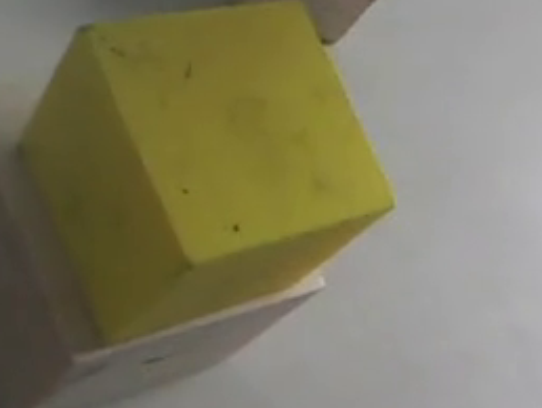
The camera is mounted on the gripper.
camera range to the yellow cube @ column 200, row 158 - 9.2 inches
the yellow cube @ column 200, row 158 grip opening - 3.2 inches
